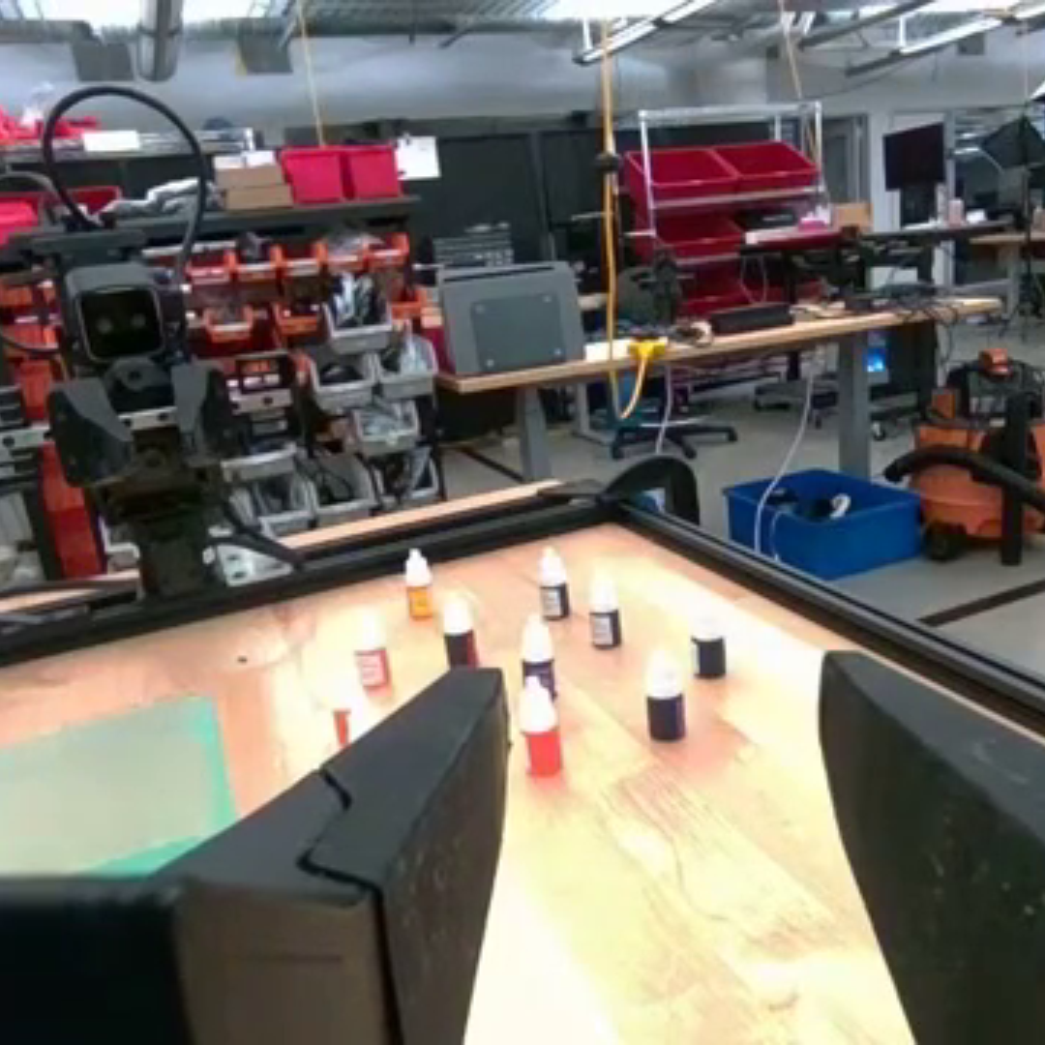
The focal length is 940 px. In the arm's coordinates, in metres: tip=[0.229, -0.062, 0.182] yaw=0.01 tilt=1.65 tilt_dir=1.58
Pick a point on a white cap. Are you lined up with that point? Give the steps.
White cap: at (535, 715)
Where the gripper would land if lowered vertically: below the picture
Gap right in the picture ≈ -0.050 m
Gap up in the picture ≈ 0.310 m
Picture right, in the arm's axes = (cos(yaw), sin(yaw)) = (cos(0.01), sin(0.01)) = (1.000, 0.010)
Picture up, in the arm's axes = (-sin(yaw), cos(yaw)) = (-0.010, 1.000)
Move = gap right * picture right + gap up * picture up = -0.050 * (1.000, 0.010) + 0.310 * (-0.010, 1.000) = (-0.053, 0.309) m
New position = tip + move = (0.229, -0.062) + (-0.053, 0.309) = (0.176, 0.247) m
Length of the move = sqrt((-0.053)^2 + 0.309^2) = 0.314 m
Lined up (within 0.02 m)? 0.314 >= 0.02, so no
